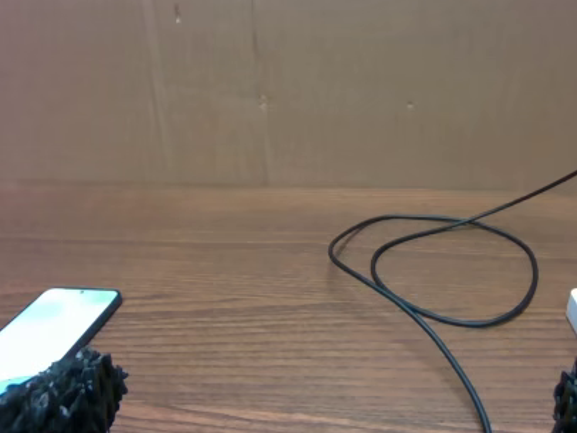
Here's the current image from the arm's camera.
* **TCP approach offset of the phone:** 234 millimetres
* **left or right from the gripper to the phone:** left
